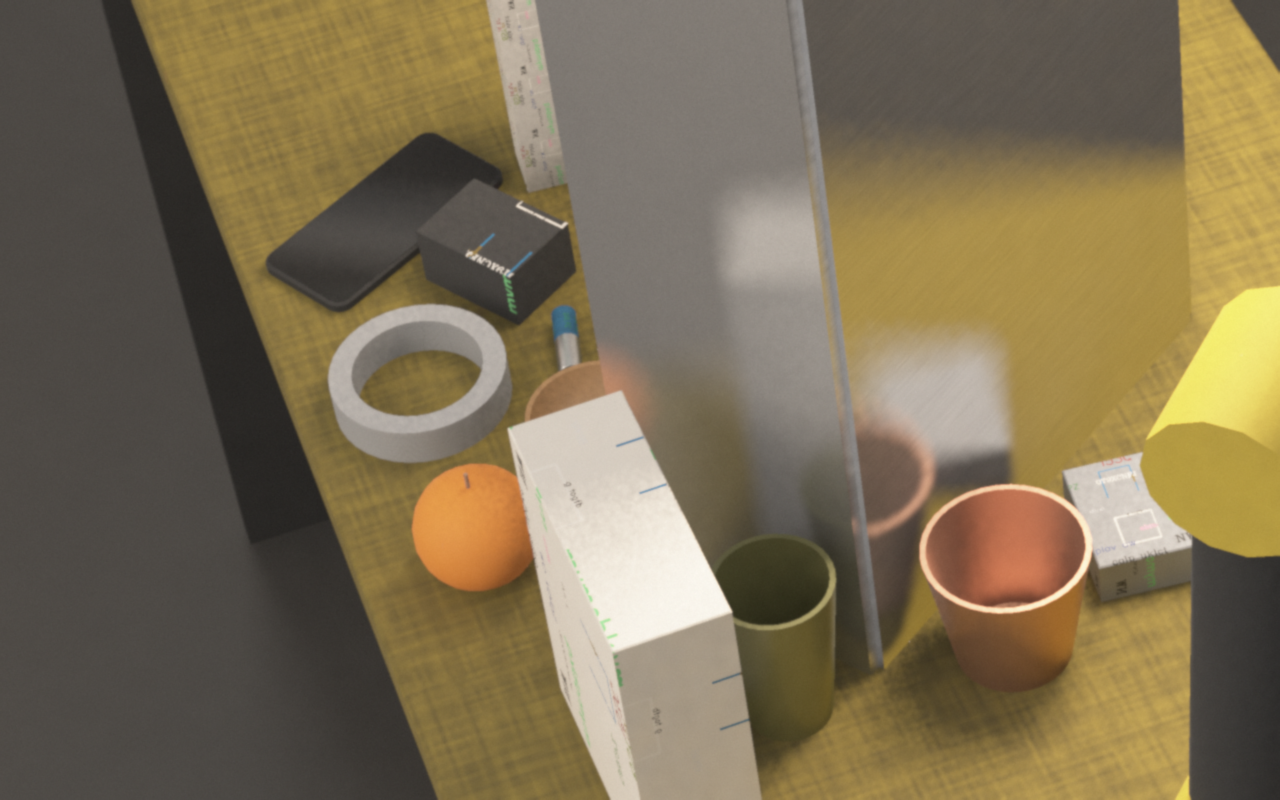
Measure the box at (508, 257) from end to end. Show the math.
Physical size: about 8.6 cm
Edge pixels: (430, 218), (562, 284)
Apparent size = sqrt((562 - 430)^2 + (284 - 218)^2) = 148 px
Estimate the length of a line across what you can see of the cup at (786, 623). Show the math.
Physical size: about 11.1 cm
Edge pixels: (764, 535), (814, 733)
Apparent size = sqrt((814 - 764)^2 + (733 - 535)^2) = 204 px
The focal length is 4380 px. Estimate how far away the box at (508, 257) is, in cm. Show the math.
Distance = focal length * physical size / apparent size = 4380 * 8.6 / 148 = 254.5 cm
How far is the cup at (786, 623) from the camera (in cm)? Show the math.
Distance = focal length * physical size / apparent size = 4380 * 11.1 / 204 = 238.3 cm
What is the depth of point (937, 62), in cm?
212.3
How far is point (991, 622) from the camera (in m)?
2.25
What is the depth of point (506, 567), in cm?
237.1
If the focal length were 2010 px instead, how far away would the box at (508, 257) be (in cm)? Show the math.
Distance = focal length * physical size / apparent size = 2010 * 8.6 / 148 = 116.8 cm
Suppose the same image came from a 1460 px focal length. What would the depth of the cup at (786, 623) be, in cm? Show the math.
Distance = focal length * physical size / apparent size = 1460 * 11.1 / 204 = 79.4 cm
